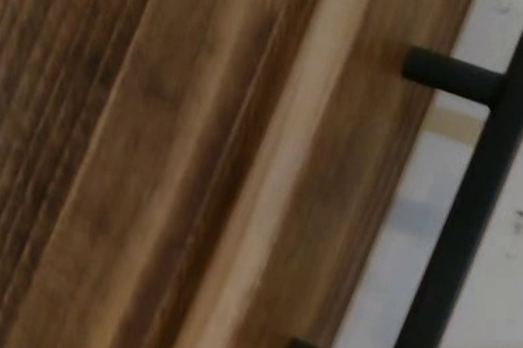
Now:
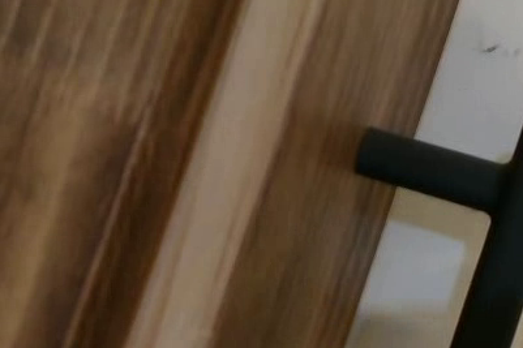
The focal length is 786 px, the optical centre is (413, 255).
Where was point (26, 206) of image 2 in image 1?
[210, 57]
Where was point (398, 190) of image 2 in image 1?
[429, 111]
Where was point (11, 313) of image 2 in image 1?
[197, 118]
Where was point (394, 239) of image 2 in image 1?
[424, 146]
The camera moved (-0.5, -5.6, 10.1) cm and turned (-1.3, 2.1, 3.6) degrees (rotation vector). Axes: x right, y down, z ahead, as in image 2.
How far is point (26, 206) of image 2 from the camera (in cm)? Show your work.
Match in image 1: (210, 57)
Lens distortion: too large to triangulate
Depth ≈ 15.2 cm
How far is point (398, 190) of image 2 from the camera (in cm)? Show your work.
Match in image 1: (429, 111)
Lens distortion: small
Corrected for the turn = (429, 111) rotated by (1.3, -2.1, -3.6) degrees = (391, 93)
Parallax in y = 93 − 190 = -97 px
Pixels from centre = 93 − 255 = -162 px
Depth = (focal length × move down − pixels from centre × move ahead) ÷ parallax = (786 × (-5.6) − (-162) × 10.1) ÷ (-97) = (-4401.6 − (-1636.2)) ÷ (-97) = -2765.4 ÷ (-97) = 28.5 cm
